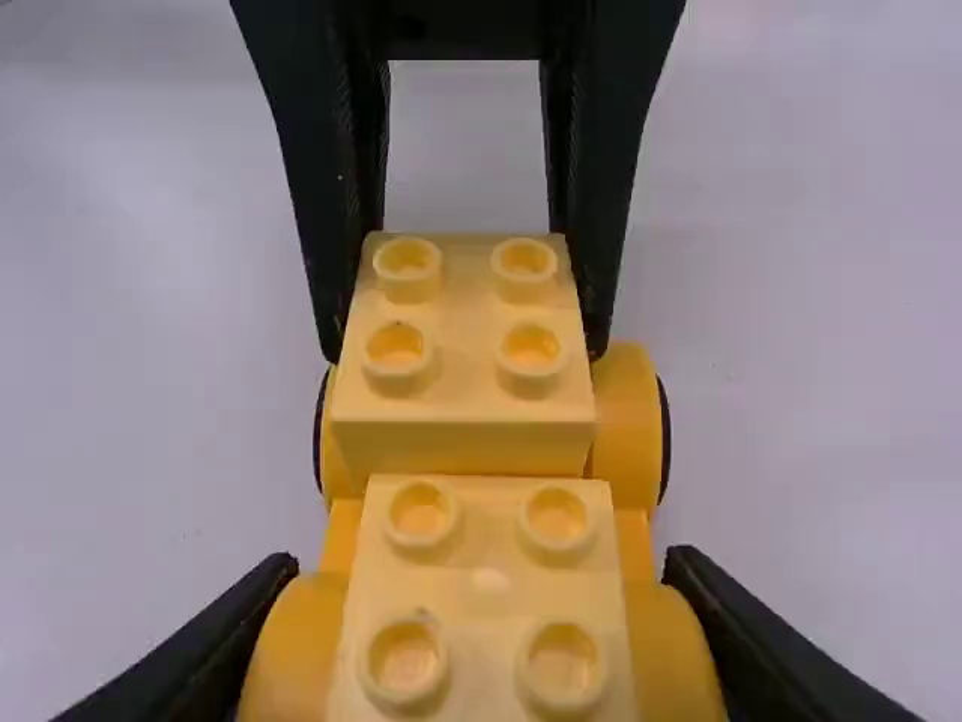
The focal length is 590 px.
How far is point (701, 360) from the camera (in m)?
0.145
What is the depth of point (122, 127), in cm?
22.8
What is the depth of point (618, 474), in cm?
9.4
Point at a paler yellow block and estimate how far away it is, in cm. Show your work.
Location: (486, 602)
Endpoints: (347, 598), (623, 598)
Span in the image = 623 - 347 = 276 px
True span ~ 3.1 cm
Depth = focal length * true span / span in the image = 590 * 3.1 / 276 = 6.6 cm
